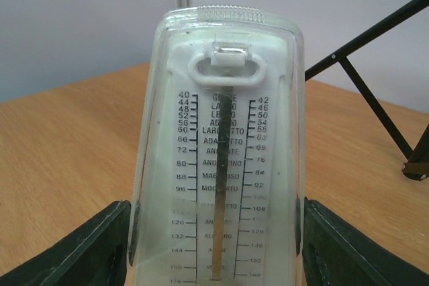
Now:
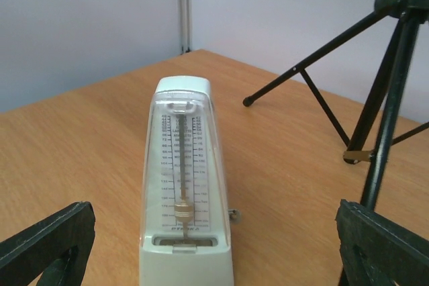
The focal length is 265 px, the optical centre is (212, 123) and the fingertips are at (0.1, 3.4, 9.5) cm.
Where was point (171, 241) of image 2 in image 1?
out of view
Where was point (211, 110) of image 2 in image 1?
[294, 81]
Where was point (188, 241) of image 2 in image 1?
out of view
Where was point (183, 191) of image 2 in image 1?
[216, 253]
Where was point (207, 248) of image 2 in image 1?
out of view
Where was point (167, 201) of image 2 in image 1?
[182, 256]
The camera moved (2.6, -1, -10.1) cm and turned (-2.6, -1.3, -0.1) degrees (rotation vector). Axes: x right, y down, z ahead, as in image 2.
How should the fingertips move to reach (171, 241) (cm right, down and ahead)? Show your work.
Same point in image 1: out of view, so can't triangulate
Estimated depth ≈ 22.5 cm
Right of the camera = (x - centre x) · depth / focal length = (171 - 212) · 22.5 / 265 = -3.5 cm
Down from the camera = (y - centre y) · depth / focal length = (241 - 123) · 22.5 / 265 = 10.0 cm
From the fingertips = (right, down, depth) - fingertips = (-3.5, 10.0, 22.5) - (0.1, 3.4, 9.5) = (-3.6, 6.6, 13.0) cm
Would the fingertips close on that exact spot? no
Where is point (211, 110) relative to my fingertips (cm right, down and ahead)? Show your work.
Same point in image 1: (294, 81)
Lens distortion: small
With the camera's turn undone = (294, 81) rotated by (2.6, 1.3, 0.1) degrees = (301, 68)
Parallax in x = 301 - 211 = 90 px
Pixels from centre = 301 - 212 = 89 px
Depth = (focal length · move right - pixels from centre · move ahead) / parallax = (265 · 2.6 - 89 · (-10.1)) / 90 = (689 - (-898.9)) / 90 = 1587.9 / 90 = 17.6 cm
Right of the camera = (x - centre x) · depth / focal length = (211 - 212) · 17.6 / 265 = -0.1 cm
Down from the camera = (y - centre y) · depth / focal length = (110 - 123) · 17.6 / 265 = -0.9 cm
From the fingertips = (right, down, depth) - fingertips = (-0.1, -0.9, 17.6) - (0.1, 3.4, 9.5) = (-0.2, -4.3, 8.1) cm
Would the fingertips close on that exact spot? no
